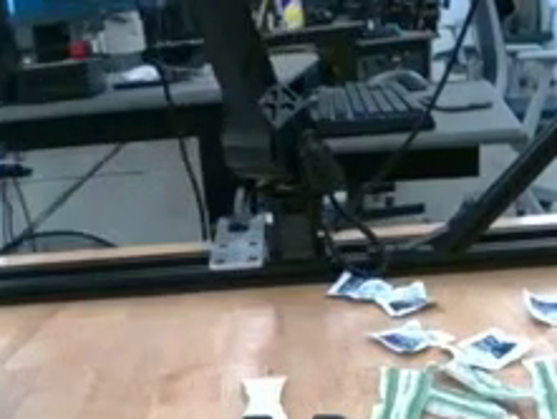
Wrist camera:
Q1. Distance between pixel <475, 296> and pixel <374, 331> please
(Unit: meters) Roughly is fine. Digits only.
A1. 0.11

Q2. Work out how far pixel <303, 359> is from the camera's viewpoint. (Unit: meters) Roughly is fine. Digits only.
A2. 0.59

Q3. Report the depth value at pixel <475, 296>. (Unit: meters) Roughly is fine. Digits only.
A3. 0.69

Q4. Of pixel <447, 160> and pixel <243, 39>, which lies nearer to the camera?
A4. pixel <243, 39>

